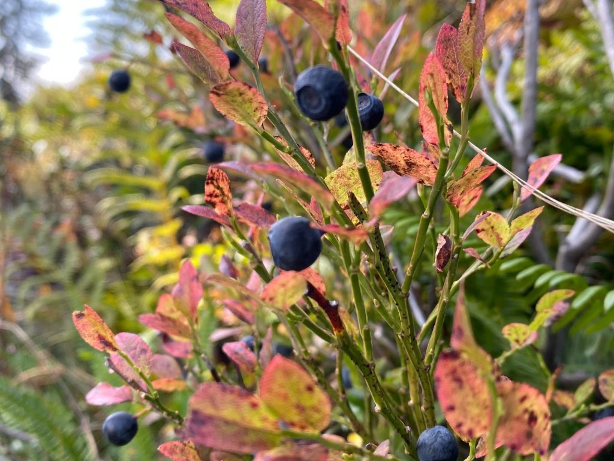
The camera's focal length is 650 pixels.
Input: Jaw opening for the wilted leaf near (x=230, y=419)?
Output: 0.8 centimeters
